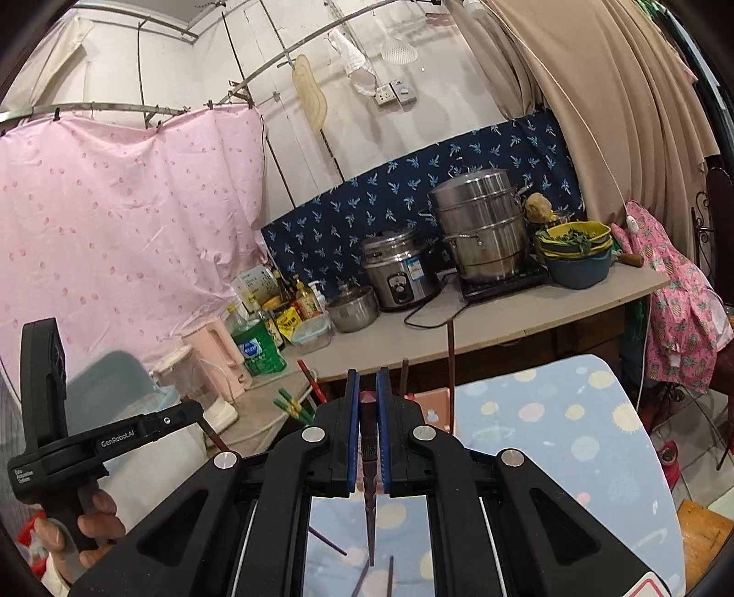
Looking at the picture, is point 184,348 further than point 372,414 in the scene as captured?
Yes

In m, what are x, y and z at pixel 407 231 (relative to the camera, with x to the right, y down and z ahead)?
(0.131, -0.264, 0.942)

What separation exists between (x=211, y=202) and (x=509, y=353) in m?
1.222

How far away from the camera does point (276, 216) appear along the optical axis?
135.6cm

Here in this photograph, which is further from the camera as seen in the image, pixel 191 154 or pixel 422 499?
pixel 191 154

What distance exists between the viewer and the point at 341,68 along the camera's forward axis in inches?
39.01

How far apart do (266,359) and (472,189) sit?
799mm

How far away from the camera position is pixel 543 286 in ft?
2.402

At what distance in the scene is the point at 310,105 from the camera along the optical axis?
0.905 meters

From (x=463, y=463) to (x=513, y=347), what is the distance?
756 millimetres

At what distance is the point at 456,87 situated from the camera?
93.6 centimetres

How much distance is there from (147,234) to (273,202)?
738 millimetres

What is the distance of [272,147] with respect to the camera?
3.982 feet

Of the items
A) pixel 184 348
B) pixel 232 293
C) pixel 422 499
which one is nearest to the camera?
pixel 422 499

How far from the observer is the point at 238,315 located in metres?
1.080

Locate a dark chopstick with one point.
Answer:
(369,515)

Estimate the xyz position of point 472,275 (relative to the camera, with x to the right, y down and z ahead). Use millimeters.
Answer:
(317, -102, 829)

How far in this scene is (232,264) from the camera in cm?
113.2
